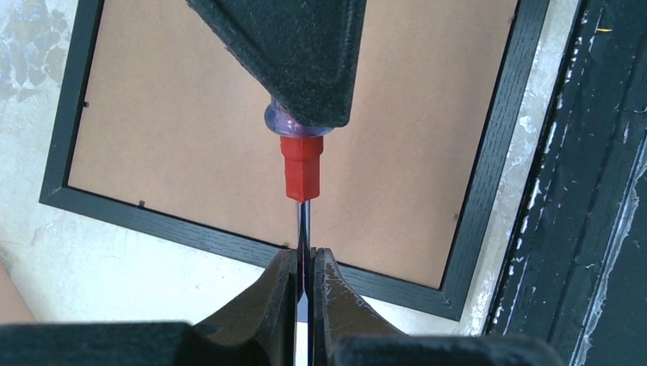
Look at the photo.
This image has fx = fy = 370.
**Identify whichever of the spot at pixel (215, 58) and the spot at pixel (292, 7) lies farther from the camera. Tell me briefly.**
The spot at pixel (215, 58) sits farther back.

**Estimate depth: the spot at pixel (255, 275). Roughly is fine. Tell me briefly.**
Around 301 millimetres.

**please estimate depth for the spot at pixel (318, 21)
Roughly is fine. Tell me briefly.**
Looks like 79 millimetres.

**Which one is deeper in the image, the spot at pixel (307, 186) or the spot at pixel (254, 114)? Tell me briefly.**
The spot at pixel (254, 114) is the farther one.

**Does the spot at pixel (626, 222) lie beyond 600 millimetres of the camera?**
No.

